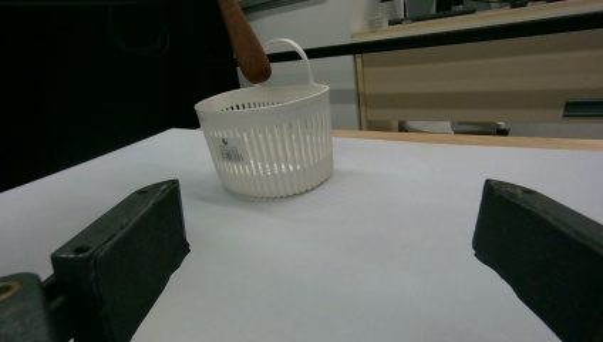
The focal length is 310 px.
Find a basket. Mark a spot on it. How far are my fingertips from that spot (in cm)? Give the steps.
Where the fingertips would meet: at (325, 188), depth ≈ 11.2 cm
Basket: at (265, 123), depth ≈ 29.6 cm
Ahead = object depth - fingertip depth = 29.6 - 11.2 = 18.4 cm
Right of the fingertips ≈ -4.3 cm
Down from the fingertips ≈ -5.2 cm
Straight-line distance = √(ahead² + right² + down²) = √(18.4² + (-4.3)² + (-5.2)²) = 19.6 cm
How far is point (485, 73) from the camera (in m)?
1.22
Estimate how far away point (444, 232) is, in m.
0.24
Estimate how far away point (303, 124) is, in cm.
30.8
